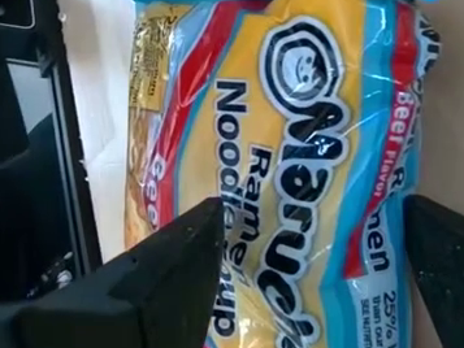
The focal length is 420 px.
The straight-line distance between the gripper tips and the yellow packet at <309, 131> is 3 centimetres.
